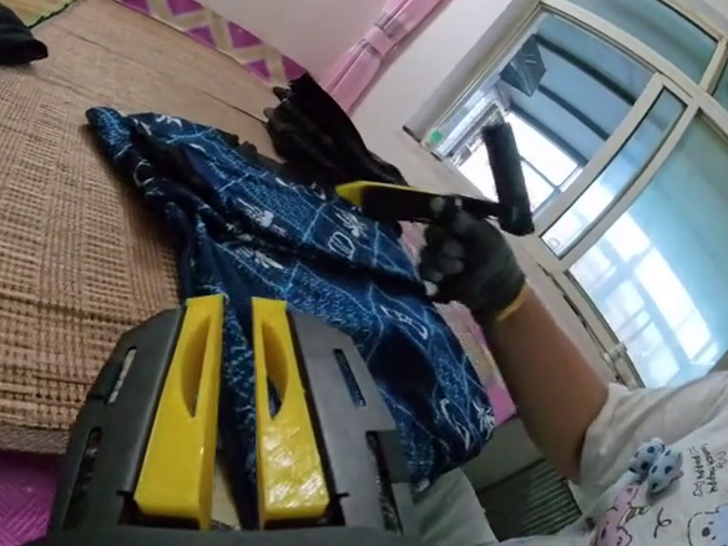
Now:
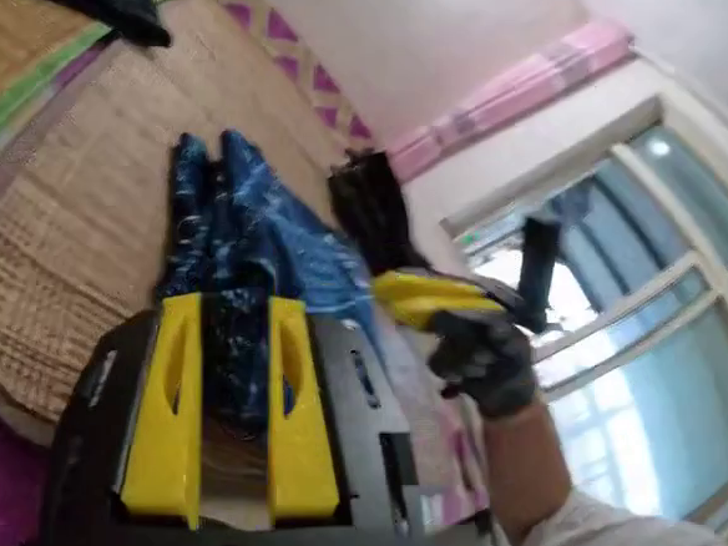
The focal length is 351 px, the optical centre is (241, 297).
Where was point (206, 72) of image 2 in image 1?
[101, 66]
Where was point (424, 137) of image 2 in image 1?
[358, 54]
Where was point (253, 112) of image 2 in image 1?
[164, 87]
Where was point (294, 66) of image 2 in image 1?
[208, 33]
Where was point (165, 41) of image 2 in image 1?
[42, 52]
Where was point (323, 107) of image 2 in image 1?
[250, 62]
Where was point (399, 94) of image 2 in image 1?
[318, 22]
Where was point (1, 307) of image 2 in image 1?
out of view
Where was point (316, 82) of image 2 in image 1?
[234, 41]
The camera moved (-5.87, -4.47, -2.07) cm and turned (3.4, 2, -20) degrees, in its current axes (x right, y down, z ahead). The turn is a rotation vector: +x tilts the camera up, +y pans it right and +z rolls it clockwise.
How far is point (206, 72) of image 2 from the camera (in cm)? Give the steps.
In image 1: (101, 66)
Lens distortion: too large to triangulate
Depth by eye ≈ 59.8 cm
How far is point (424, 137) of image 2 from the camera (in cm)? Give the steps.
In image 1: (358, 54)
Lens distortion: too large to triangulate
Depth by eye ≈ 191.4 cm
